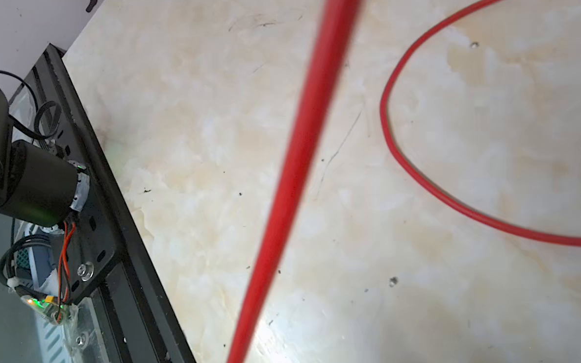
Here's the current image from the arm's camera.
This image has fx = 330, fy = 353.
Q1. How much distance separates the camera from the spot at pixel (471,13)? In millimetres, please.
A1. 211 millimetres

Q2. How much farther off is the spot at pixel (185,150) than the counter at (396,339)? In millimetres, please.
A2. 100 millimetres

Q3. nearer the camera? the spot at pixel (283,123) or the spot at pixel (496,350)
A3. the spot at pixel (496,350)

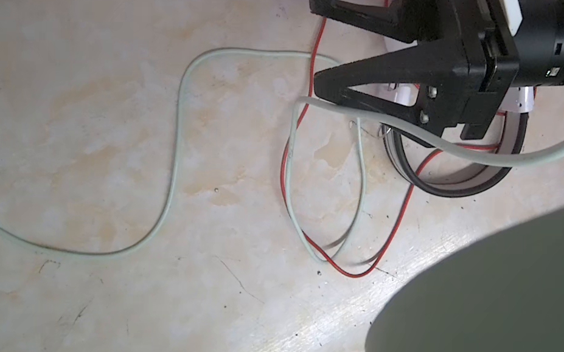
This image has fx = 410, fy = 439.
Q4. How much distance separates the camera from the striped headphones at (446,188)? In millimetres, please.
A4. 403 millimetres

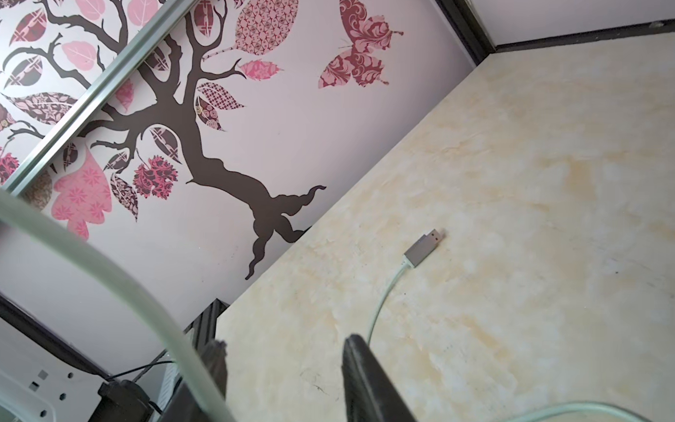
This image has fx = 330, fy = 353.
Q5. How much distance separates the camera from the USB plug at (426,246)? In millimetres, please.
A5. 403 millimetres

